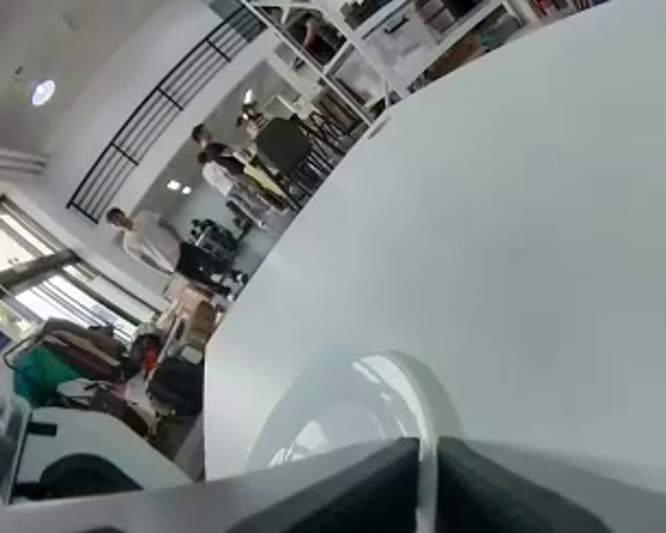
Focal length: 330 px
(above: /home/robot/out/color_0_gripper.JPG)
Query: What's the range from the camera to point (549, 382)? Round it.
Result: Somewhere near 10 cm.
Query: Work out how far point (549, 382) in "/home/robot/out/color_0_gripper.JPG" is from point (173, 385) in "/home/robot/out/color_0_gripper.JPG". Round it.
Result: 271 cm
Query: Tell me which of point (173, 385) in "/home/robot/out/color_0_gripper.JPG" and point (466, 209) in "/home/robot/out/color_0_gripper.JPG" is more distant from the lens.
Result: Point (173, 385) in "/home/robot/out/color_0_gripper.JPG" is further.
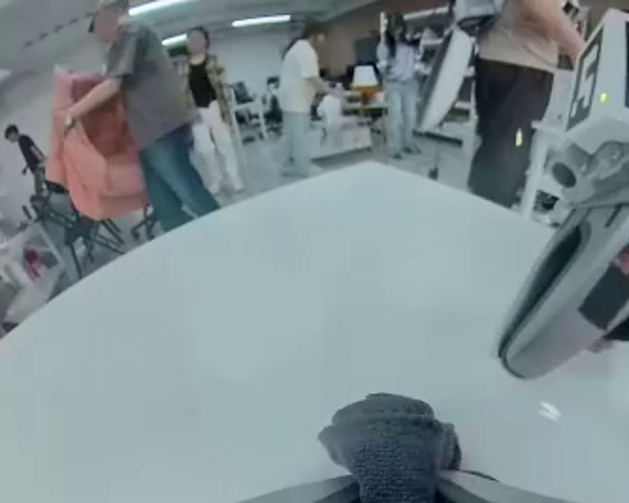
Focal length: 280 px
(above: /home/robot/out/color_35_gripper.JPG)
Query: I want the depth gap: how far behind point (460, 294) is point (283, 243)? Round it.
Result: Point (283, 243) sits 12 cm further back.
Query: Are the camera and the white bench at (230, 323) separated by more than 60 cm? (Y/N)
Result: N.
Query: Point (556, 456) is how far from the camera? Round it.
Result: About 9 cm from the camera.
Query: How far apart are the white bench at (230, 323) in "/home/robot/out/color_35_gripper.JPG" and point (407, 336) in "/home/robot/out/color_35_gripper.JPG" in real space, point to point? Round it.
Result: About 15 cm.
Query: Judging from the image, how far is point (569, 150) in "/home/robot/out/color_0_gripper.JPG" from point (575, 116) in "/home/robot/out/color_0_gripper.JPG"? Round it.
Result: Close to 4 cm.
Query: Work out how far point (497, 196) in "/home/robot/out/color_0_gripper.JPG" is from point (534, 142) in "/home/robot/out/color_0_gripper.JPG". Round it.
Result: Around 5 cm.
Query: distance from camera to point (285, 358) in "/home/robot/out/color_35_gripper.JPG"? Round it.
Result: It's roughly 20 cm from the lens.
